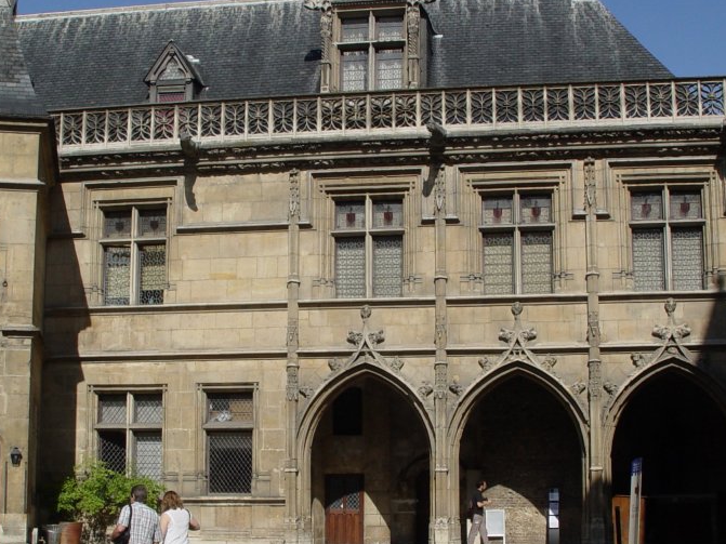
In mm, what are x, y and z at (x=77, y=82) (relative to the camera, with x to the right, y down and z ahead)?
(-5630, -3732, 24664)

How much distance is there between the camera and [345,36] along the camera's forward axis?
2295cm

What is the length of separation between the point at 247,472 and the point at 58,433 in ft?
10.9

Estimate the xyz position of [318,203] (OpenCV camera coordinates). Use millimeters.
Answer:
(-762, -1174, 21343)

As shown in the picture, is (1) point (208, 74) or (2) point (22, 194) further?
(1) point (208, 74)

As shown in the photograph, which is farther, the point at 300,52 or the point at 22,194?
the point at 300,52

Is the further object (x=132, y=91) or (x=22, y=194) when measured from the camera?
(x=132, y=91)

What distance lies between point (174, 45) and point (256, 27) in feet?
7.57

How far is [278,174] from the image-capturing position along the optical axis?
2144cm

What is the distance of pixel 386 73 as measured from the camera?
74.6 feet

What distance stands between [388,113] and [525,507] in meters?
7.33

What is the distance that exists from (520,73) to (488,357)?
225 inches

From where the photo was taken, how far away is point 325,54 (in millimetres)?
22487

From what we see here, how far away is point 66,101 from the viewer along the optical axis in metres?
24.2

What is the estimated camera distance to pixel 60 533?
19.6m

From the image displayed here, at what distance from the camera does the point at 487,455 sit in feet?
71.9

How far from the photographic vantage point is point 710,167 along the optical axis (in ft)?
67.3

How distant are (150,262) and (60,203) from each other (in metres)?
1.93

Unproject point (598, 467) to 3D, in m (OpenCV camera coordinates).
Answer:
(3.81, 3.16, 19.74)

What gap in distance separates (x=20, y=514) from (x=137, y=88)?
9.12 meters

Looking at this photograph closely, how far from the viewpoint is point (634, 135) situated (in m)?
20.5
